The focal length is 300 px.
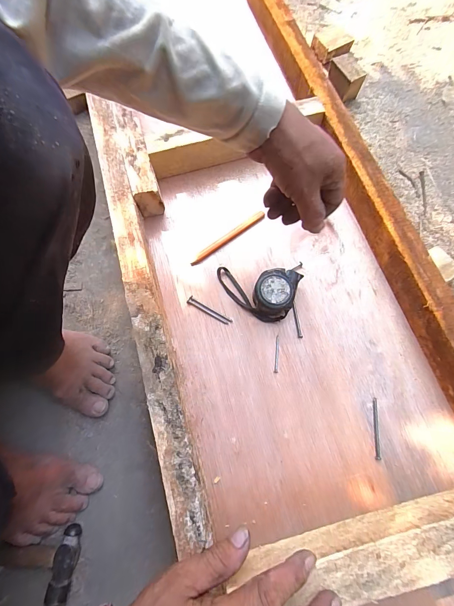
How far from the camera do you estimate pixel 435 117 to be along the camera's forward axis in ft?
2.011

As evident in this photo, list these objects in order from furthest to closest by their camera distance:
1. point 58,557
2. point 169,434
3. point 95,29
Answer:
point 58,557, point 169,434, point 95,29

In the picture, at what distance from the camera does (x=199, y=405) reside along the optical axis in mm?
400

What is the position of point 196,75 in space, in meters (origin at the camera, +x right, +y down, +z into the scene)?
(-0.024, -0.179, 0.233)

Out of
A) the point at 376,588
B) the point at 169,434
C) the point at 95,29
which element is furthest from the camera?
the point at 169,434

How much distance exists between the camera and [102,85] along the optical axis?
0.250 m

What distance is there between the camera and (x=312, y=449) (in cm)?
38.1

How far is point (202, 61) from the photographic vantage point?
0.759 ft

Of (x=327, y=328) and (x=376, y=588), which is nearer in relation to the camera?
(x=376, y=588)

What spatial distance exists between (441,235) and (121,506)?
0.677m

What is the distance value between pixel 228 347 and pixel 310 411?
0.459ft

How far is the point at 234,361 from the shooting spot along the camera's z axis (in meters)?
0.418

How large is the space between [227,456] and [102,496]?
19.5 centimetres

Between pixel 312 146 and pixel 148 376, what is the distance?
30.3 centimetres

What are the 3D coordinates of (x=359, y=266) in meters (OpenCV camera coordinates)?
(0.204, -0.056, 0.457)

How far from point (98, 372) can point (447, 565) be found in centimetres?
43.9

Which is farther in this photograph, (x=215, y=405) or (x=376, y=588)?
(x=215, y=405)

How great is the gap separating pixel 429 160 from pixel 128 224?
587mm

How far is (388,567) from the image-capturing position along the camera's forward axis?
24.1cm

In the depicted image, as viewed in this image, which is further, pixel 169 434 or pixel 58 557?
pixel 58 557

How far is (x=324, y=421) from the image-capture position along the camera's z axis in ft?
1.279

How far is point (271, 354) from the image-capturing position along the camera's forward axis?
0.420 metres

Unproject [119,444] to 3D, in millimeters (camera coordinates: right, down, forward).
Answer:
(-159, 209, 436)
